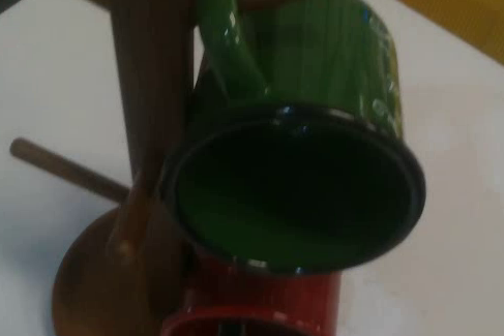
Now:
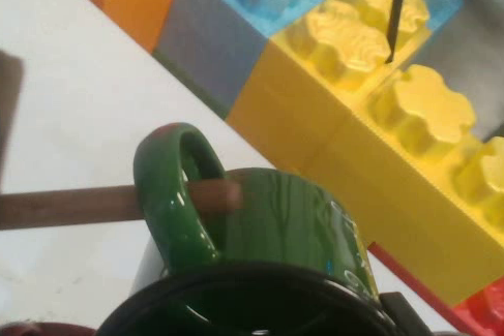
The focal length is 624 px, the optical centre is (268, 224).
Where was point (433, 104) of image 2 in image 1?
out of view
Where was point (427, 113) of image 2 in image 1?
out of view
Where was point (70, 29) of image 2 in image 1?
out of view
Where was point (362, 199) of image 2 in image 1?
out of view
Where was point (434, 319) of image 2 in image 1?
out of view
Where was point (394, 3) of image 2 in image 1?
out of view
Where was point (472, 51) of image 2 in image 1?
out of view
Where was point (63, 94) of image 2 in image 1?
out of view
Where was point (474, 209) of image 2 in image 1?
out of view
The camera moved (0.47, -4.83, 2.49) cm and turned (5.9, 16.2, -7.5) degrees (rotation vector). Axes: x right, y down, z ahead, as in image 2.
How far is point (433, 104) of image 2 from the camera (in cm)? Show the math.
In image 1: out of view, so can't triangulate
Estimated depth ≈ 86.5 cm
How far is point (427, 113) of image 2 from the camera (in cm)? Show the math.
In image 1: out of view, so can't triangulate
Estimated depth ≈ 85.0 cm
